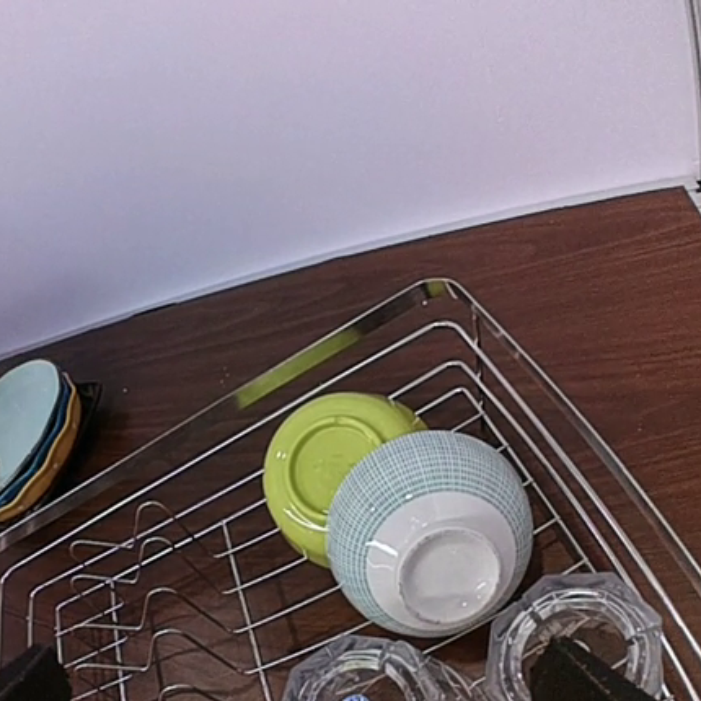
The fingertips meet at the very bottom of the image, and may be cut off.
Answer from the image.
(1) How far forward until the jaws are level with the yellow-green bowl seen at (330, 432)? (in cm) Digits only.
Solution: 20.8
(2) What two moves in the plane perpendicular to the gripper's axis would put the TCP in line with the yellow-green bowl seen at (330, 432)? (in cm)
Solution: right: 1.8 / down: 5.8
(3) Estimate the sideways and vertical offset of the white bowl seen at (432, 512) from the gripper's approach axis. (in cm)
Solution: right: 5.9 / down: 5.7
